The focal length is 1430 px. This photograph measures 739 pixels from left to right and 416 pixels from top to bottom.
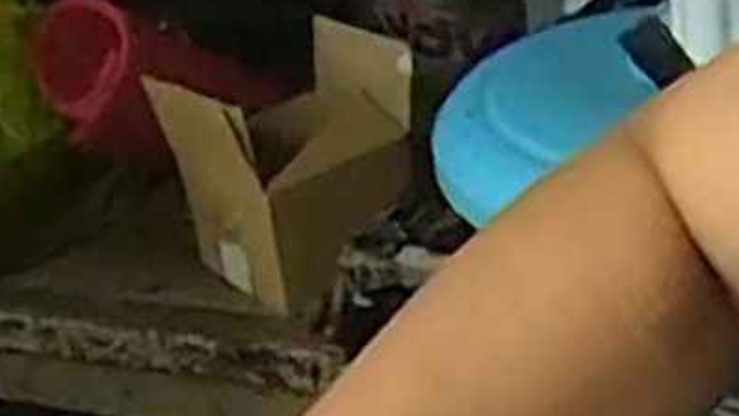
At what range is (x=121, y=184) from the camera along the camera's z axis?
4.059ft

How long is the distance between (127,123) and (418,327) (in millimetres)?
857

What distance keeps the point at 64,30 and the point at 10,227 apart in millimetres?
174

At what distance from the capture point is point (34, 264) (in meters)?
1.227

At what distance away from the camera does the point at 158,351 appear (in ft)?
3.590

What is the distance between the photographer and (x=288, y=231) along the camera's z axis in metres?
1.028

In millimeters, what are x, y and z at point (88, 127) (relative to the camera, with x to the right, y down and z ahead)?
(-217, -62, 1147)

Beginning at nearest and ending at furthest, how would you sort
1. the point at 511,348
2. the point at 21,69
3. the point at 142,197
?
the point at 511,348, the point at 21,69, the point at 142,197

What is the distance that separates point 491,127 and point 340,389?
1.508 feet

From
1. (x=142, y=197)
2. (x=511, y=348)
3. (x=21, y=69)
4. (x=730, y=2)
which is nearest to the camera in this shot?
(x=511, y=348)

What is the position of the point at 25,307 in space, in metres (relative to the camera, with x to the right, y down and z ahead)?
(-0.279, 0.082, 1.210)

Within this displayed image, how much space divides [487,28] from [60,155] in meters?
1.065

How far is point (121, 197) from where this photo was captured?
1.249m

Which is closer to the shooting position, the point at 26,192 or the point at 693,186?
the point at 693,186

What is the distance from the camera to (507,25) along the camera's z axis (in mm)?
2111

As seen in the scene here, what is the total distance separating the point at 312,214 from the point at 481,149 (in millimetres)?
265

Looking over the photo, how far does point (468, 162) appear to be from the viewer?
0.794m

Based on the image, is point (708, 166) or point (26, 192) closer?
point (708, 166)

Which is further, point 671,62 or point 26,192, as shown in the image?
point 26,192

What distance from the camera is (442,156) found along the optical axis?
0.799m

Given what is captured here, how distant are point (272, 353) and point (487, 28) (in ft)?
3.729

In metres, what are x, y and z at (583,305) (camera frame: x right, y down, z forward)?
(0.053, 0.024, 0.350)

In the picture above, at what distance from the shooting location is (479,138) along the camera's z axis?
799mm
